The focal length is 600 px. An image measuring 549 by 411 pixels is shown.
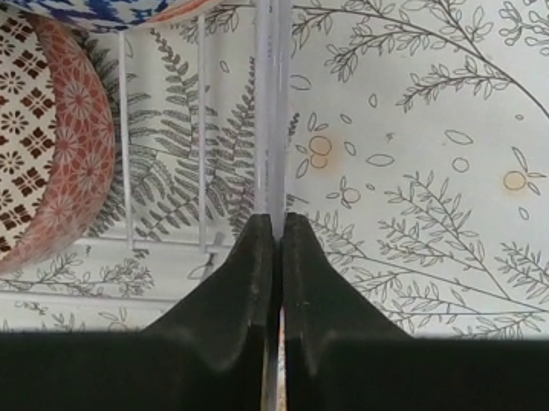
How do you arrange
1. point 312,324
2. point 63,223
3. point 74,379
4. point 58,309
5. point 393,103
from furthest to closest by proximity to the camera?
point 58,309 > point 393,103 > point 63,223 > point 312,324 > point 74,379

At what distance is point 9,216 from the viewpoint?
0.614 ft

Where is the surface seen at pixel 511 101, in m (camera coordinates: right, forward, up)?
(0.092, 0.227, 0.040)

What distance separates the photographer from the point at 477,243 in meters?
0.247

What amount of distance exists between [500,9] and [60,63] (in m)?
0.159

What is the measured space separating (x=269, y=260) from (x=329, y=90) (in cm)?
13.3

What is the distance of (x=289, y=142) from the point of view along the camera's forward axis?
241 millimetres

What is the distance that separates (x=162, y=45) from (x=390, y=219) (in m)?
0.116

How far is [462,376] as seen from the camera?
34 millimetres

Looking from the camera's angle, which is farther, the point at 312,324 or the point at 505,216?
the point at 505,216

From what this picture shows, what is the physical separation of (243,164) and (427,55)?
0.084 m

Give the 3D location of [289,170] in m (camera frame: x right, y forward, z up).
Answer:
(0.006, 0.245, 0.015)

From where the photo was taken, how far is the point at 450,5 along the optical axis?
0.218m

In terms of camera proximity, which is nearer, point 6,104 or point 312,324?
point 312,324

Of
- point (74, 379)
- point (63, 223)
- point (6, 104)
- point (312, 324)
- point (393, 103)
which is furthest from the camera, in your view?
point (393, 103)

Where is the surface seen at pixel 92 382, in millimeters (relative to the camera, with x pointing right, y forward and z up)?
(-10, 34, -10)

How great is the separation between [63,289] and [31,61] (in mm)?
122

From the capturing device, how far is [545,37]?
0.717 feet

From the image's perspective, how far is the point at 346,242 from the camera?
25.3cm

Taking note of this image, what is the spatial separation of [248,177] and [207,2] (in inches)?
3.14

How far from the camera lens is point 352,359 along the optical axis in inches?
1.39

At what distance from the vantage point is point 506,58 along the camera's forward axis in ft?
0.731
